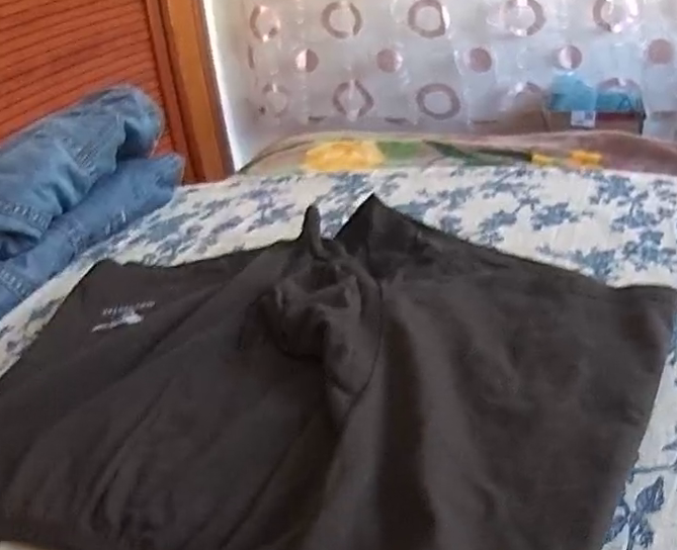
the surface at x=109, y=488 z distance from camera - 25.7 cm
the surface at x=134, y=549 z distance from camera - 22.6 cm
the surface at x=425, y=433 z distance from camera - 23.8 cm
the surface at x=396, y=423 z distance from camera - 24.9 cm
the surface at x=501, y=31 z distance from camera - 201.0 cm
